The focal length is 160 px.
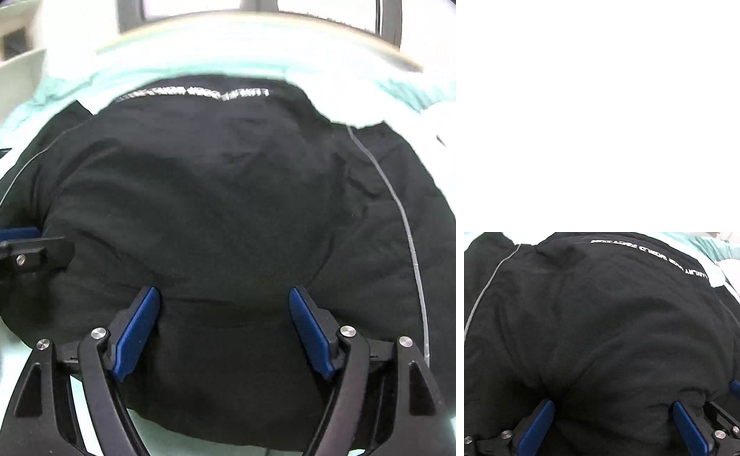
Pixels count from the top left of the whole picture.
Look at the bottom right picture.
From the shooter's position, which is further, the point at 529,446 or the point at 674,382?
the point at 674,382

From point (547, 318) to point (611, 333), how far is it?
4.7 centimetres

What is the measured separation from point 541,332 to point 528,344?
1.3cm

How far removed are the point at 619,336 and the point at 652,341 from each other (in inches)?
0.89

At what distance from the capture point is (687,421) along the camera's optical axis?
7.5 cm

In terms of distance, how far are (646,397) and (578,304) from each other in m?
0.077

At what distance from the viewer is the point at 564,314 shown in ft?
0.351

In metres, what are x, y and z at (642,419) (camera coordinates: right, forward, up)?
(0.025, 0.087, -0.047)

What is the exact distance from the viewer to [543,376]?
10.1 cm

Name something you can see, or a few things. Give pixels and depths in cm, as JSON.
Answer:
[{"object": "black garment", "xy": [608, 341], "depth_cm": 10.0}]

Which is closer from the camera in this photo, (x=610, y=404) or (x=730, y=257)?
(x=610, y=404)

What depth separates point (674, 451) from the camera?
8.1cm

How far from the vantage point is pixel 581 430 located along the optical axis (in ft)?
0.312

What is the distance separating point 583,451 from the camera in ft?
0.295

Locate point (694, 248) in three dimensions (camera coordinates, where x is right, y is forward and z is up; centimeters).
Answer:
(45.3, 59.0, 50.5)

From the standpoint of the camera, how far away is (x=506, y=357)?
3.77 inches

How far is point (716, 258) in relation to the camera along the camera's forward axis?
0.567 metres

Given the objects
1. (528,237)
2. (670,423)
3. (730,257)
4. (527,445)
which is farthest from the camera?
(730,257)
